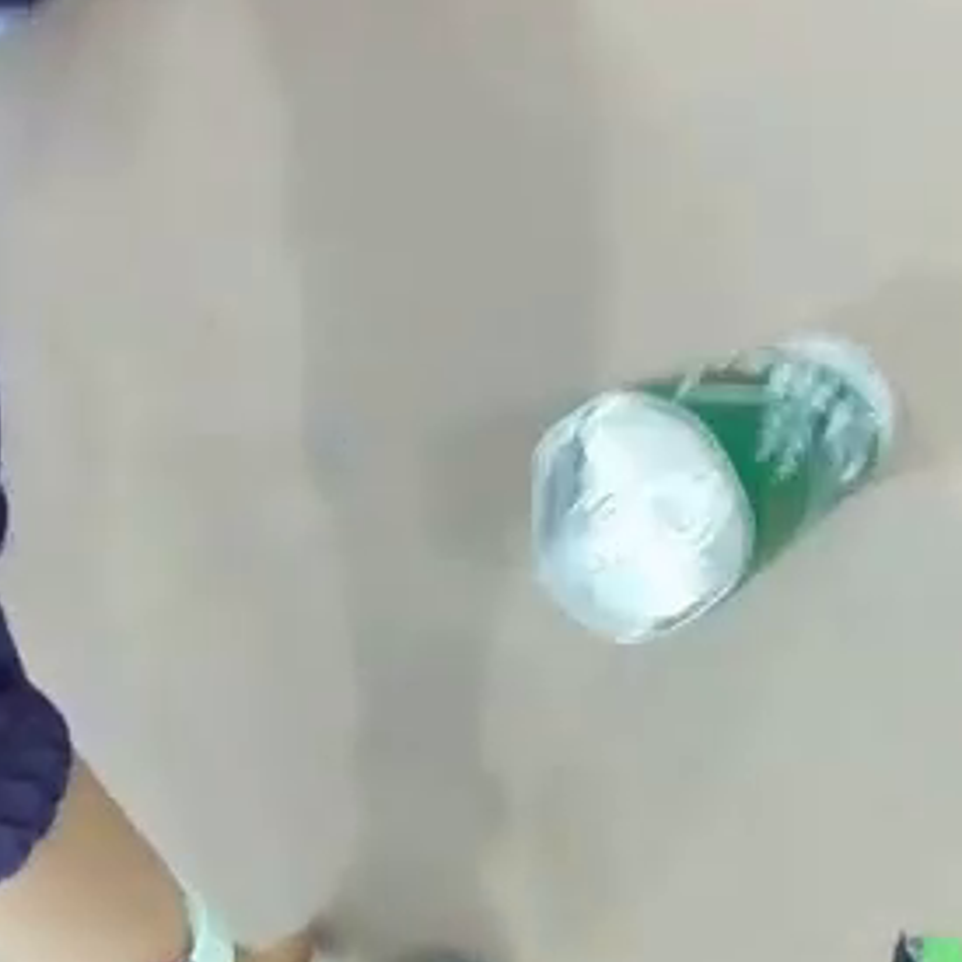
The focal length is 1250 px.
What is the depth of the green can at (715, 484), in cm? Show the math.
True span ≈ 4.5 cm
Endpoints: (663, 380), (758, 571)
Apparent span = √((758 - 663)² + (571 - 380)²) = 213 px
Distance = focal length × true span / apparent span = 1250 × 4.5 / 213 = 26.4 cm
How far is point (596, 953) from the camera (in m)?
0.475
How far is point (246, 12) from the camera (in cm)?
44.4
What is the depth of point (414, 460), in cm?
45.8
